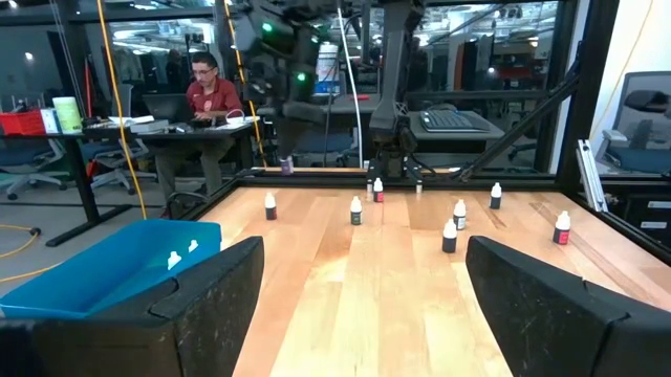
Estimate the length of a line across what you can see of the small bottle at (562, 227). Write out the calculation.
Physical size ≈ 5.0 cm
Endpoints: (559, 244), (566, 211)
Size in the image = sqrt((566 - 559)^2 + (244 - 211)^2) = 34 px
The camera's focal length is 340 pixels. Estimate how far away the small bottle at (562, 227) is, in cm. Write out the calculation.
Distance from the camera = focal length * physical size / size in the image = 340 * 5.0 / 34 = 50.0 cm
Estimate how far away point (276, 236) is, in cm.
55.0
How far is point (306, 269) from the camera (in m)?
0.452
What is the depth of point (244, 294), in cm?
9.0
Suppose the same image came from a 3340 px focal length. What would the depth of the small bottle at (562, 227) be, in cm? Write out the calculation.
Distance from the camera = focal length * physical size / size in the image = 3340 * 5.0 / 34 = 491.2 cm
